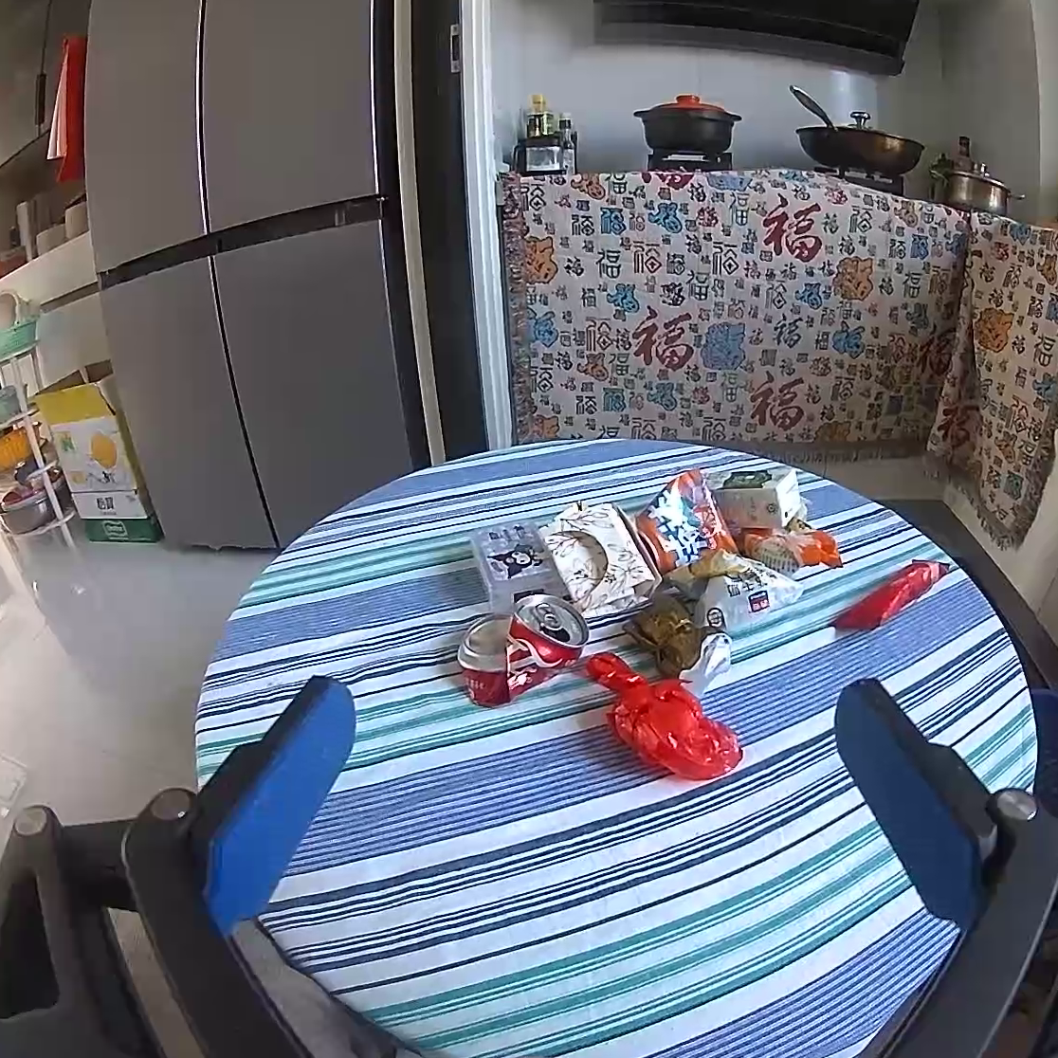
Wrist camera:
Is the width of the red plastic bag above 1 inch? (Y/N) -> Y
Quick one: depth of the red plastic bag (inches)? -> roughly 11.8 inches
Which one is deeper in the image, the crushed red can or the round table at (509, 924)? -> the crushed red can
